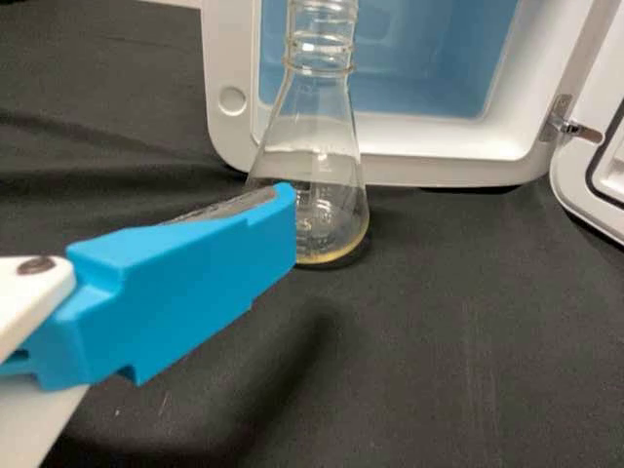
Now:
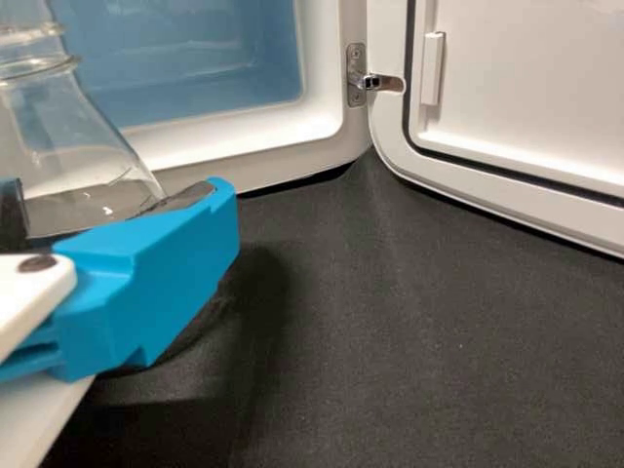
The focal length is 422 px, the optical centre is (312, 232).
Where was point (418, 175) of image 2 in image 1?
[587, 213]
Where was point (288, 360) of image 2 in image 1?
[497, 326]
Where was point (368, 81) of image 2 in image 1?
[568, 127]
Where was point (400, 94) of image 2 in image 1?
[595, 144]
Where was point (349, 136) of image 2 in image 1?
[528, 163]
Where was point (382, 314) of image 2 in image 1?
[565, 313]
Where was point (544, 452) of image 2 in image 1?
out of view
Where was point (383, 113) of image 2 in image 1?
[571, 155]
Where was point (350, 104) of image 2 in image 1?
[540, 139]
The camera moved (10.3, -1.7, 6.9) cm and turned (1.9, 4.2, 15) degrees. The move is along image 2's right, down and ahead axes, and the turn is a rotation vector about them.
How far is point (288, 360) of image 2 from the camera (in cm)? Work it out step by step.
Match in image 1: (497, 326)
Lens distortion: small
With the camera's turn undone = (497, 326) rotated by (-1.9, -4.2, -15) degrees = (482, 291)
Shift in x = 482 - 288 = 194 px
Pixels from centre = 482 - 312 = 170 px
Depth = (focal length × move right - pixels from centre × move ahead) / shift = (422 × 10.3 - 170 × 6.9) / 194 = (4346.6 - 1173) / 194 = 3173.6 / 194 = 16.4 cm
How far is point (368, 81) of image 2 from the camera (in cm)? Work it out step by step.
Match in image 1: (568, 127)
Lens distortion: small
With the camera's turn undone = (568, 127) rotated by (-1.9, -4.2, -15) degrees = (494, 90)
Shift in x = 494 - 368 = 126 px
Pixels from centre = 494 - 312 = 182 px
Depth = (focal length × move right - pixels from centre × move ahead) / shift = (422 × 10.3 - 182 × 6.9) / 126 = (4346.6 - 1255.8) / 126 = 3090.8 / 126 = 24.5 cm
